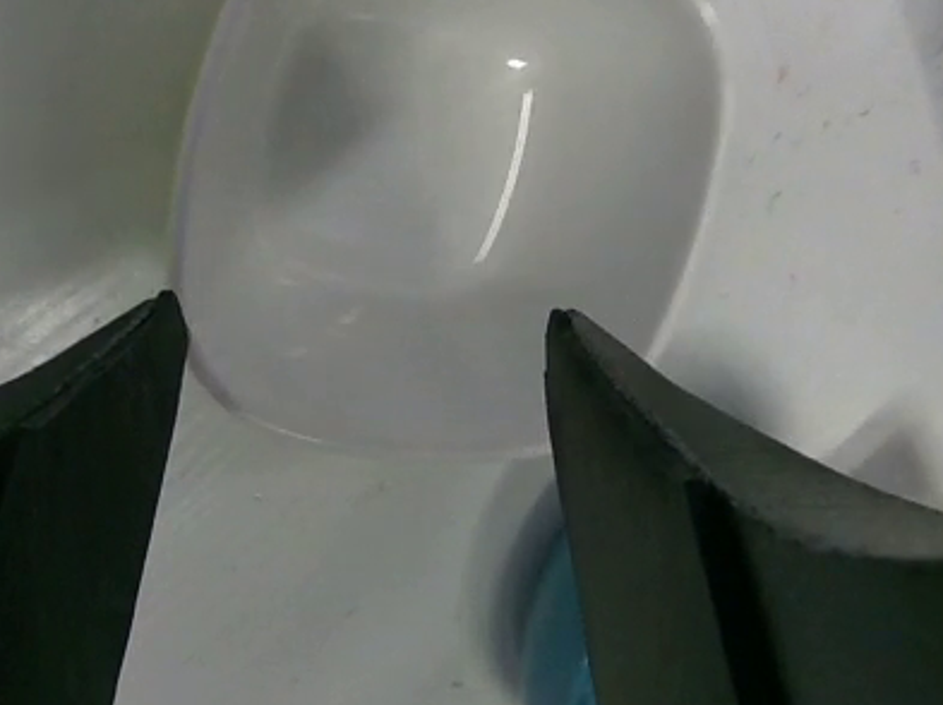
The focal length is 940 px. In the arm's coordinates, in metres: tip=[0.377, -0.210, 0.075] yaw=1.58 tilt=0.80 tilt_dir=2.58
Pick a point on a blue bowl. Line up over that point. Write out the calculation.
Blue bowl: at (560, 653)
Where the gripper would land: (248, 247)
Offset right in the picture: about 0.075 m
Offset up in the picture: about -0.115 m
Picture right, in the arm's axes = (cos(yaw), sin(yaw)) = (cos(1.58), sin(1.58)) = (-0.009, 1.000)
Picture up, in the arm's axes = (-sin(yaw), cos(yaw)) = (-1.000, -0.009)
Move = offset right * picture right + offset up * picture up = 0.075 * (-0.009, 1.000) + (-0.115) * (-1.000, -0.009) = (0.114, 0.076) m
New position = tip + move = (0.377, -0.210) + (0.114, 0.076) = (0.491, -0.134) m
Length of the move = sqrt(0.114^2 + 0.076^2) = 0.137 m
Already lined up (within 0.02 m)? 0.137 >= 0.02, so no
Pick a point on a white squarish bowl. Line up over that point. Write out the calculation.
White squarish bowl: at (452, 173)
Where the gripper would land: (248, 247)
Offset right in the picture: about 0.050 m
Offset up in the picture: about 0.011 m
Picture right, in the arm's axes = (cos(yaw), sin(yaw)) = (cos(1.58), sin(1.58)) = (-0.009, 1.000)
Picture up, in the arm's axes = (-sin(yaw), cos(yaw)) = (-1.000, -0.009)
Move = offset right * picture right + offset up * picture up = 0.050 * (-0.009, 1.000) + 0.011 * (-1.000, -0.009) = (-0.011, 0.050) m
New position = tip + move = (0.377, -0.210) + (-0.011, 0.050) = (0.366, -0.160) m
Length of the move = sqrt((-0.011)^2 + 0.050^2) = 0.051 m
Already lined up (within 0.02 m)? 0.051 >= 0.02, so no
